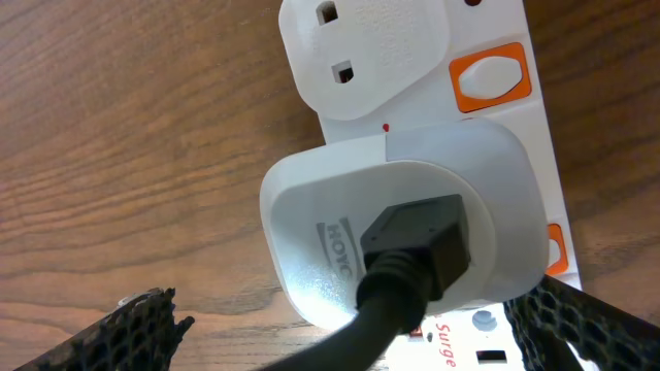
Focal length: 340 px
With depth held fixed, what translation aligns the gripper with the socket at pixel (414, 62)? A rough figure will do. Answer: Move the gripper 25 mm to the right and 63 mm up.
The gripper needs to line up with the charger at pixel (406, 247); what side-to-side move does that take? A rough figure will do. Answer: Just about 11 mm to the right.
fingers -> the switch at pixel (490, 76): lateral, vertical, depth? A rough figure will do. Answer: Should be 46 mm to the right, 60 mm up and 26 mm forward.
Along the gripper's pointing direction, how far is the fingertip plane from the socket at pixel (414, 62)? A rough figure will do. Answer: About 29 mm, forward only.
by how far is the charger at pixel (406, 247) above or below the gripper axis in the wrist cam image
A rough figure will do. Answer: 45 mm up relative to the gripper axis.
